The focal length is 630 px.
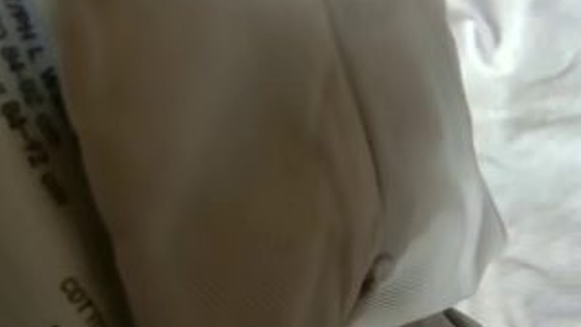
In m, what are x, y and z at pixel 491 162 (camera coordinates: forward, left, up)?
(0.320, -0.100, 0.001)

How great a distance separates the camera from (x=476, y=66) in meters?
0.31

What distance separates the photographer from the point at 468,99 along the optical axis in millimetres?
314

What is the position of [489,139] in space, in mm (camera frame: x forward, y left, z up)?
(317, -98, 12)

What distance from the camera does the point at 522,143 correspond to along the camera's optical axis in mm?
317

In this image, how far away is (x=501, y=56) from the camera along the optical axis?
308 mm

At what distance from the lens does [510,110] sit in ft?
1.03

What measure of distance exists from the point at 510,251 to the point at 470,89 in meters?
0.09

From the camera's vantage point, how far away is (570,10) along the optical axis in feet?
0.99

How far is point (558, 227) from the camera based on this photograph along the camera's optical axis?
1.066ft

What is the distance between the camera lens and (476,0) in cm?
30.3

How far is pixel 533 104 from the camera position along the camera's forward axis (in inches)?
12.30

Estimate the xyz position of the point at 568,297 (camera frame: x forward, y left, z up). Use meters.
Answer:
(0.333, -0.141, -0.067)
